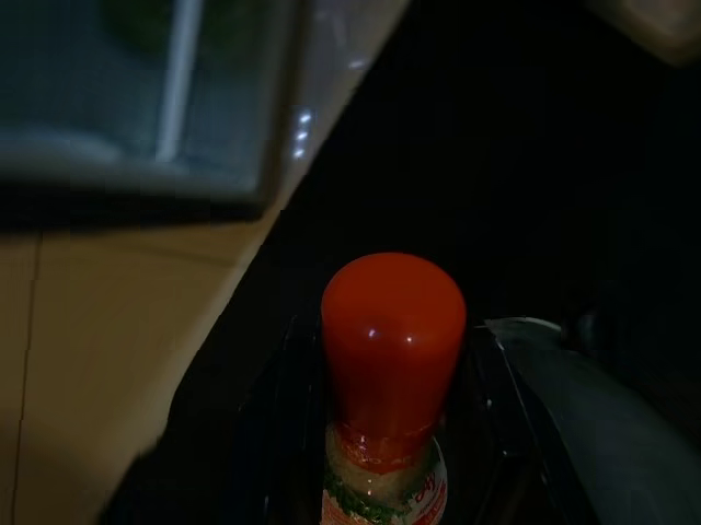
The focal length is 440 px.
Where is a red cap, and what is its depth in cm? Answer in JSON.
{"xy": [392, 308], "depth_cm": 7.3}
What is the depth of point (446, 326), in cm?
7.3
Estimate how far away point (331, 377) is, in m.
0.08
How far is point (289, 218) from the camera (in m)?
0.59
